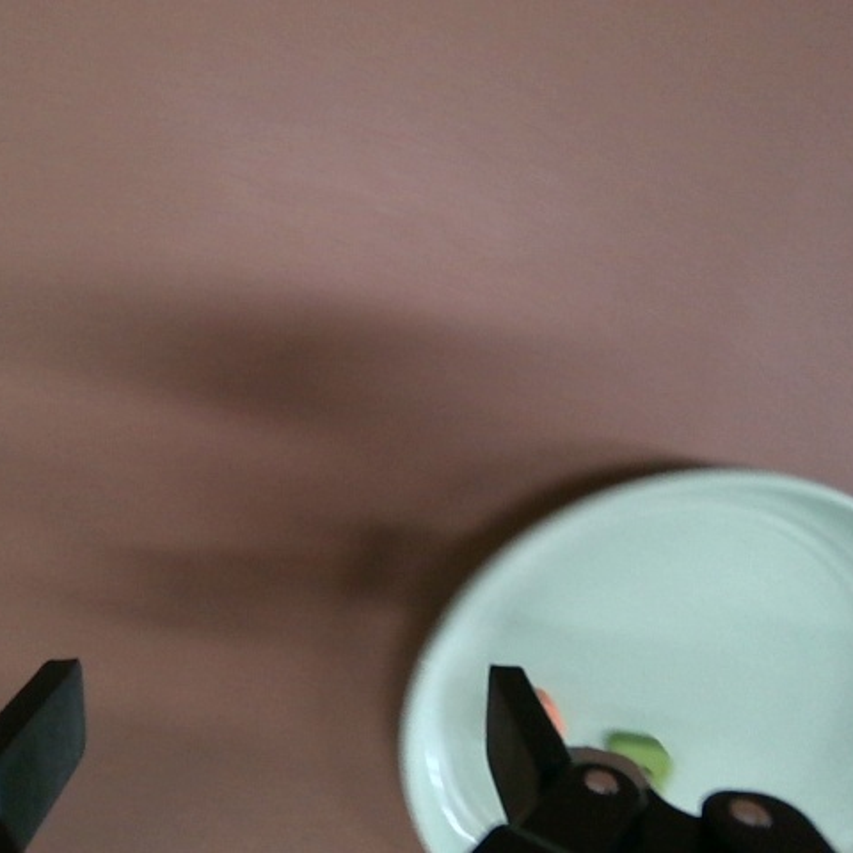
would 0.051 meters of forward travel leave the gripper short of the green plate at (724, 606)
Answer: yep
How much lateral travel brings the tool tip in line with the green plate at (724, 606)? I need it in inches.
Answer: 5.9 inches to the right
